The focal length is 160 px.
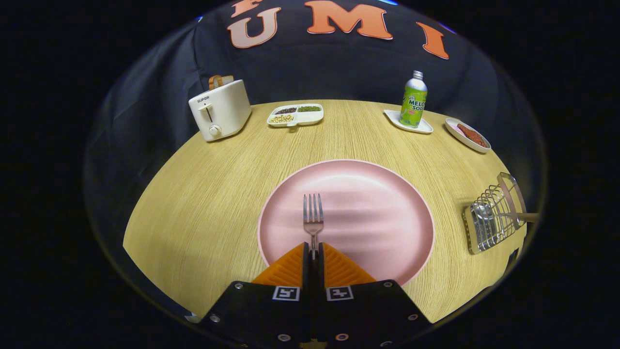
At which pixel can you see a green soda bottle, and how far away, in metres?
(414, 100), 0.279 metres

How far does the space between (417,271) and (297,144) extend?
30.9cm

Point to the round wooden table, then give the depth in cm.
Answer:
(203, 213), 19.3 cm

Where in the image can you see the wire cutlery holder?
(493, 214)

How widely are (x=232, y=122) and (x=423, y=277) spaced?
49.3cm

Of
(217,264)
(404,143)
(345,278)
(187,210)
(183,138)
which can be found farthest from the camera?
(183,138)

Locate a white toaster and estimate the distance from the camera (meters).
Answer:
(220,109), 0.293 meters

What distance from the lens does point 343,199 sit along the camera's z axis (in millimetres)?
198

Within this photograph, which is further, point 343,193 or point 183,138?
point 183,138

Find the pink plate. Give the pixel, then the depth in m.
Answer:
(378, 213), 0.178 m

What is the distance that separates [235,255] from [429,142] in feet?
1.495

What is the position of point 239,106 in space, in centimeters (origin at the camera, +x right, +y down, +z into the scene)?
(-20.2, -23.0, 35.1)

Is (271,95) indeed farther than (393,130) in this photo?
Yes

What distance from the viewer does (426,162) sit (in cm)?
25.2

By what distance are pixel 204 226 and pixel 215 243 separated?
4.0 cm

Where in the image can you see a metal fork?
(314, 216)

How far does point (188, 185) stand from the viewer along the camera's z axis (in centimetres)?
23.9

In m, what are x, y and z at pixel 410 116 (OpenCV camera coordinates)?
(0.250, -0.193, 0.321)

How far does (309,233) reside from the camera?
0.542 ft

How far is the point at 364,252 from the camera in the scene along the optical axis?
0.473 ft

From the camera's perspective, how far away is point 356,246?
15.0 centimetres

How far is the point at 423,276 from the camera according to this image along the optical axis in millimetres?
109

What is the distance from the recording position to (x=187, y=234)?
16.3 cm
